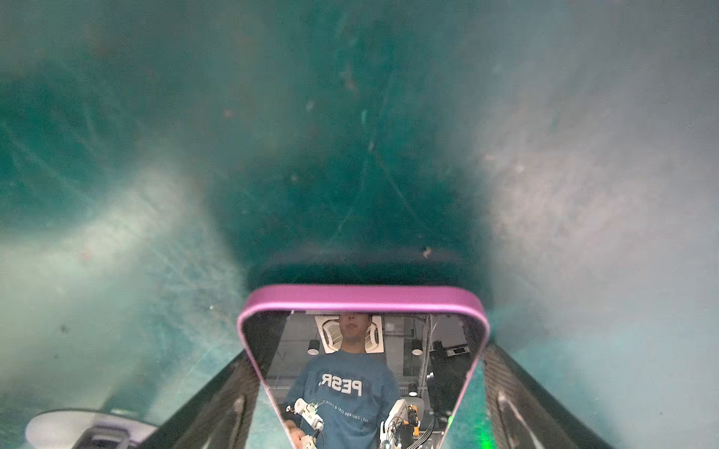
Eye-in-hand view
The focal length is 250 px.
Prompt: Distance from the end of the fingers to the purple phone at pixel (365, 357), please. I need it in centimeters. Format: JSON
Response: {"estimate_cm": 1.7}

